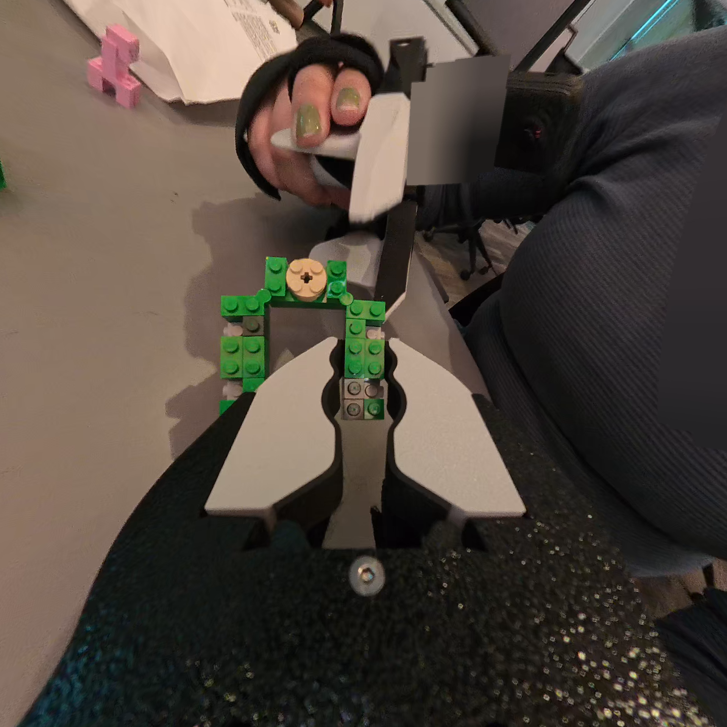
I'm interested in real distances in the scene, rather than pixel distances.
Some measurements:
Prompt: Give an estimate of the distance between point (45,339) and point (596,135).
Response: That's roughly 42.7 cm.

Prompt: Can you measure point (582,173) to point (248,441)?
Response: Looks like 38.1 cm.

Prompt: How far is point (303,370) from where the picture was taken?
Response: Point (303,370) sits about 10.4 cm away.

